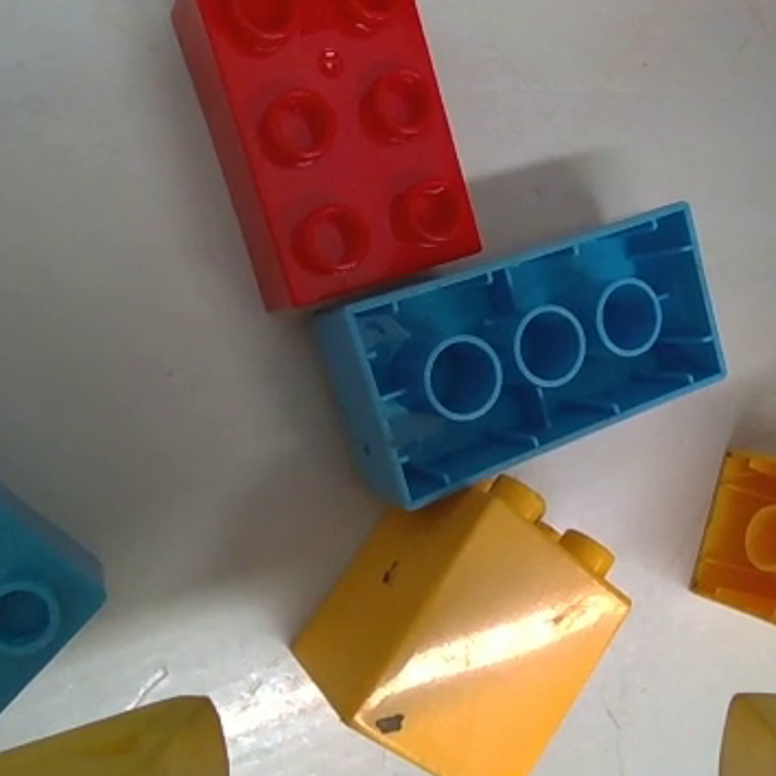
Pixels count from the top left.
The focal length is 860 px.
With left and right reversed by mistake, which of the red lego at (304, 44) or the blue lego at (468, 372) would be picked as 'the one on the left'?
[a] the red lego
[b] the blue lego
b

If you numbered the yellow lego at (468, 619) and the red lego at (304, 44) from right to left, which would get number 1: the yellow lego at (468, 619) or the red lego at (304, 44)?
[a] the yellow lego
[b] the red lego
a

